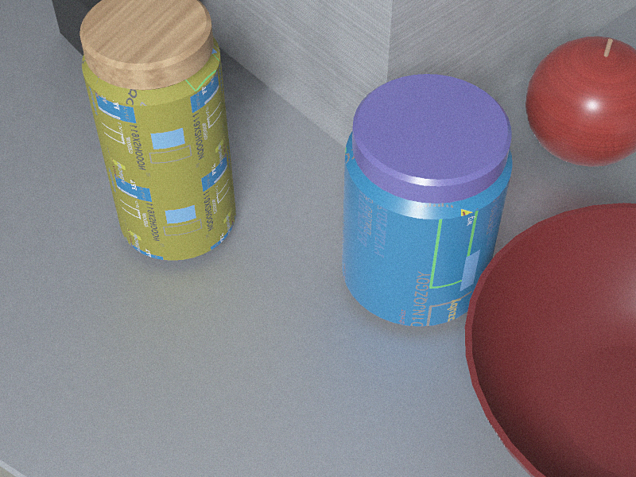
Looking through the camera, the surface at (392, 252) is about 18 inches away.
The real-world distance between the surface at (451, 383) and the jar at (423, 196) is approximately 4 inches.
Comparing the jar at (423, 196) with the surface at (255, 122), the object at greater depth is the surface at (255, 122).
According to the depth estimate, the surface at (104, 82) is 17 inches from the camera.
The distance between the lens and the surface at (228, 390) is 19 inches.
